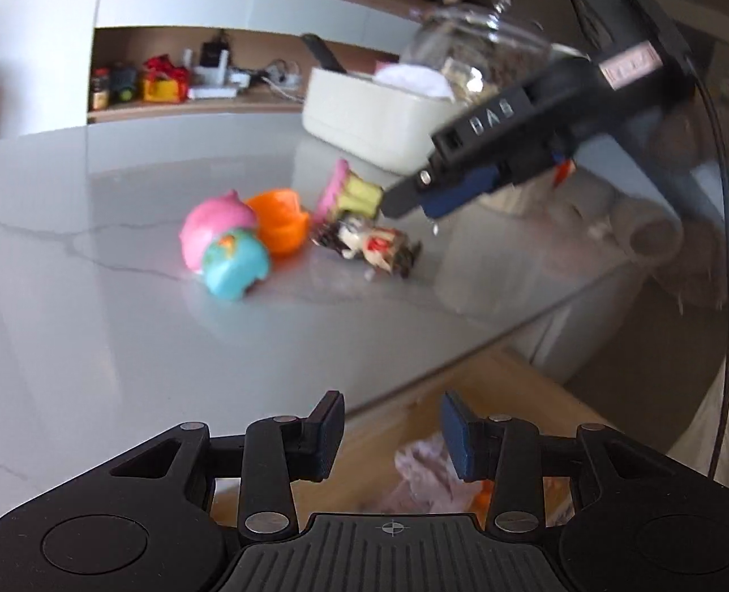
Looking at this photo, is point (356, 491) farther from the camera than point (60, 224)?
yes
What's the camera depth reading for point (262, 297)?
23 centimetres
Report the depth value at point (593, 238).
46 centimetres
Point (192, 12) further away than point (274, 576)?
yes
